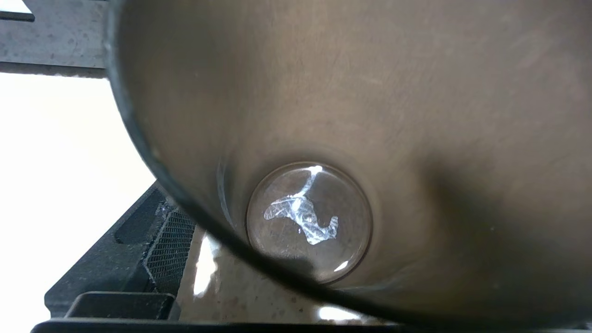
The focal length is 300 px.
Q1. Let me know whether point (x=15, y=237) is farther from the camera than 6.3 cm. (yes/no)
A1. Yes.

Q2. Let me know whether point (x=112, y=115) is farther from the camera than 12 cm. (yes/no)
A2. Yes.

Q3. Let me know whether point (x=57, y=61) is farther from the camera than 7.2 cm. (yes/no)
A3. Yes.

